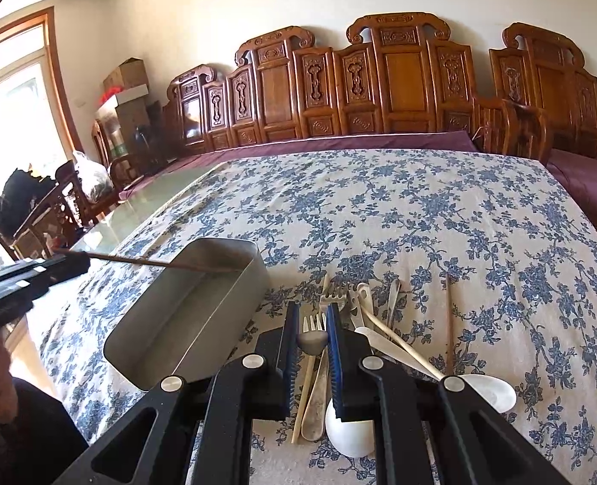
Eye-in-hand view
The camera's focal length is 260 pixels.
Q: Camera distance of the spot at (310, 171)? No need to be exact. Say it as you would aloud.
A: six hundred six millimetres
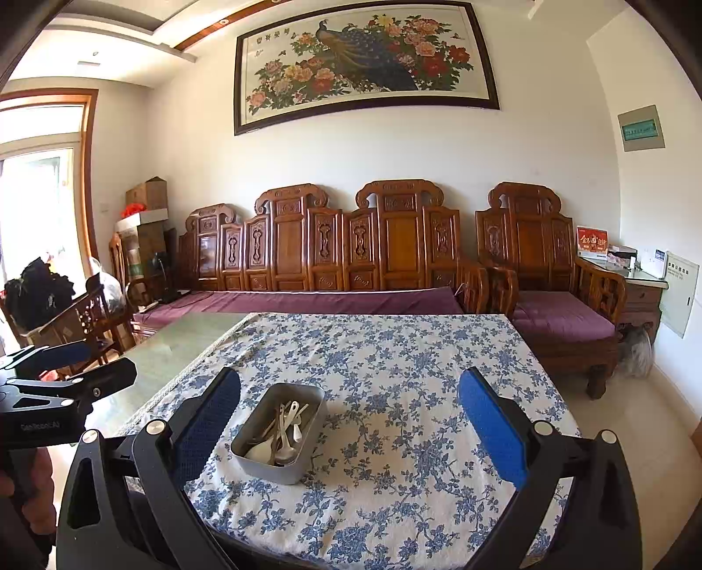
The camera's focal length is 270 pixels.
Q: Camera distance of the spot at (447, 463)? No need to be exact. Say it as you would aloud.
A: three hundred sixty-five millimetres
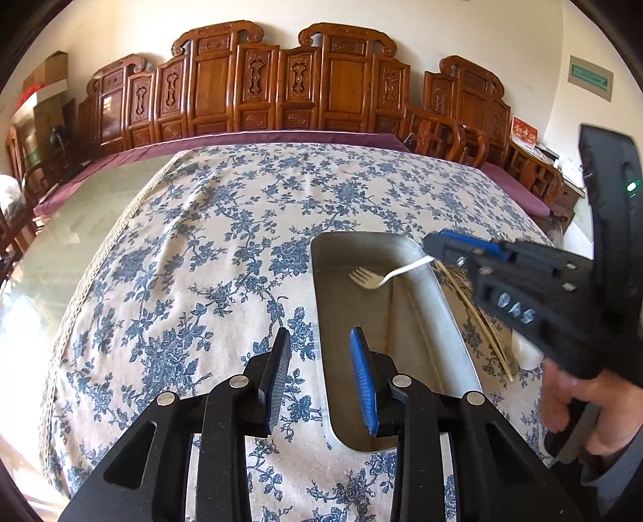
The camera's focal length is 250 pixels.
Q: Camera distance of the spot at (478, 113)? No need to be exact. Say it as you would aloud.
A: one thousand sixty-six millimetres
